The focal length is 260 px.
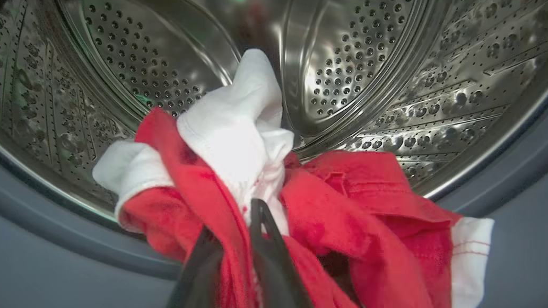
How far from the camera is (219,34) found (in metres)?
0.31

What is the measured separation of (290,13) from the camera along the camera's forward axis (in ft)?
0.97

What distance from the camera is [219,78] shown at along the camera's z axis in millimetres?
335

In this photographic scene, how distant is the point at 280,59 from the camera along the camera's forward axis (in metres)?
0.32

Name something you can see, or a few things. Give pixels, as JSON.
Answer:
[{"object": "red clothes", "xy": [333, 211]}]

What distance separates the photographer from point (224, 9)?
296 mm

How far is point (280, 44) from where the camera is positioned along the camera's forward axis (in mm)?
315
